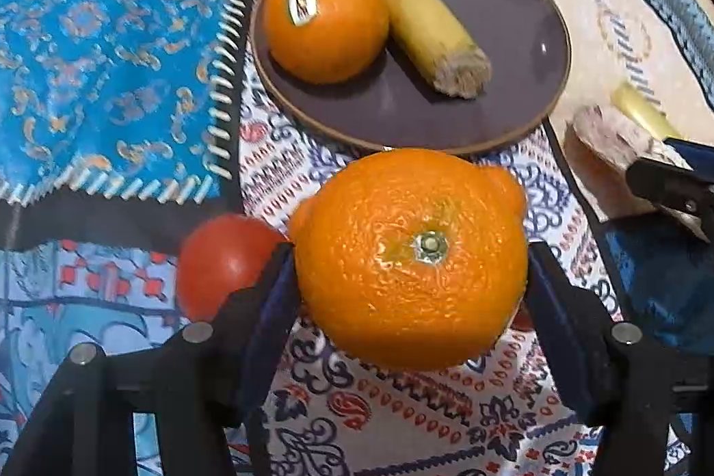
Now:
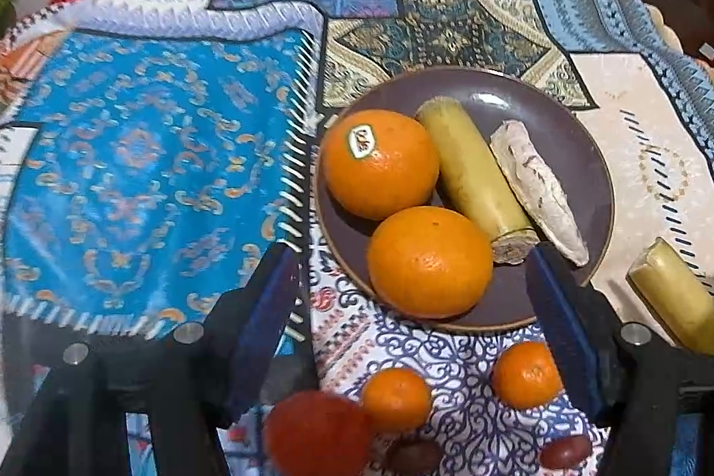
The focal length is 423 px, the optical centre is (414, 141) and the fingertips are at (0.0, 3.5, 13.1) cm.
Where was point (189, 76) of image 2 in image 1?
out of view
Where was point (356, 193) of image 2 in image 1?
[294, 38]
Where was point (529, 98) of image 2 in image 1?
out of view
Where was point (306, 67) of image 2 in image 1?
out of view
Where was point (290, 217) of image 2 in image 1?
[224, 57]
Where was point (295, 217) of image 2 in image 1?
[229, 57]
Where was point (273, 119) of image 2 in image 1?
out of view
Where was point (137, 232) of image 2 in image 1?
[76, 94]
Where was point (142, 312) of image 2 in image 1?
[69, 162]
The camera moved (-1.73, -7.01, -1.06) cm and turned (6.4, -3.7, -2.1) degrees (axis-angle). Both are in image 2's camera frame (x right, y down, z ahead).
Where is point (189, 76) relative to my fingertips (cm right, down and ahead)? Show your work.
Same point in image 1: out of view, so can't triangulate
Depth by eye ≈ 29.7 cm
Right of the camera ≈ -17.8 cm
Down from the camera ≈ -5.1 cm
From the fingertips = (right, down, depth) - fingertips = (-17.8, -5.1, 29.7) - (0.0, 3.5, 13.1) = (-17.8, -8.6, 16.6) cm
Between the fingers? no
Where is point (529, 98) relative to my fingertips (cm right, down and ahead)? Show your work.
Same point in image 1: out of view, so can't triangulate
Depth by eye ≈ 30.8 cm
Right of the camera ≈ 8.6 cm
Down from the camera ≈ -3.2 cm
From the fingertips = (right, down, depth) - fingertips = (8.6, -3.2, 30.8) - (0.0, 3.5, 13.1) = (8.6, -6.7, 17.7) cm
Between the fingers? no
